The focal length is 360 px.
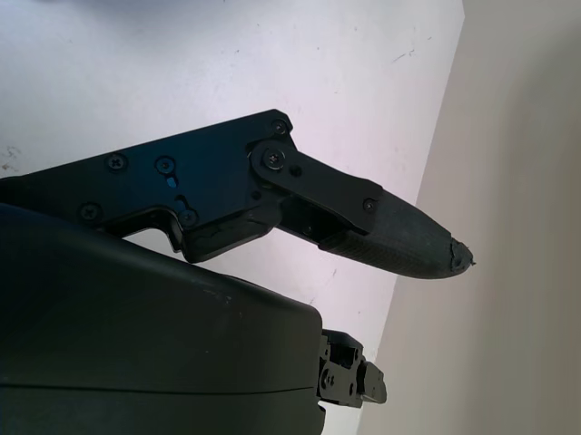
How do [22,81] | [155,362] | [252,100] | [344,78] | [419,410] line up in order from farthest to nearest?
[419,410] > [344,78] > [252,100] > [22,81] > [155,362]

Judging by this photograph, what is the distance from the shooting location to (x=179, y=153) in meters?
0.077

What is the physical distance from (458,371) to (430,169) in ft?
1.034

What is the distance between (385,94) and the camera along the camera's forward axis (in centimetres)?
46.7

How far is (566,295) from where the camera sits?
18.09 inches

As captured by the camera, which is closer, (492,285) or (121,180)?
(121,180)

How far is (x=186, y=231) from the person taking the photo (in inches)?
2.97

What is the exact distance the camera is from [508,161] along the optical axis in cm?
56.3

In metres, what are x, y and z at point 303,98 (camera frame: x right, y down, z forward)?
(0.005, -0.112, 0.331)

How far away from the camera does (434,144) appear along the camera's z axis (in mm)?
623

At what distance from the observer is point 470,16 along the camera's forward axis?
2.322 ft

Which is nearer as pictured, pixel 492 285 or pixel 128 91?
pixel 128 91

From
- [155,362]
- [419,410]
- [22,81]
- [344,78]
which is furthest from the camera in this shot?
[419,410]

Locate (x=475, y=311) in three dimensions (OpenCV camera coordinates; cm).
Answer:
(25.0, 13.1, 50.0)

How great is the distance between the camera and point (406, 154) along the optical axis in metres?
0.532

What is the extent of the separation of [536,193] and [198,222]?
1.931 feet

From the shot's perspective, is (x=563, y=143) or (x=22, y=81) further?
(x=563, y=143)

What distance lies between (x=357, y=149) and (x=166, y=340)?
37.8 centimetres

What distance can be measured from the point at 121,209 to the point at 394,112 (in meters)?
0.475

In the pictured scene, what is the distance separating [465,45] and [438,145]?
23.1 cm

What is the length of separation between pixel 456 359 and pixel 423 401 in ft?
0.242

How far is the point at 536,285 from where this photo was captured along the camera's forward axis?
480mm

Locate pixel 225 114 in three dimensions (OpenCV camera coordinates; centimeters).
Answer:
(-5.3, -7.5, 25.8)
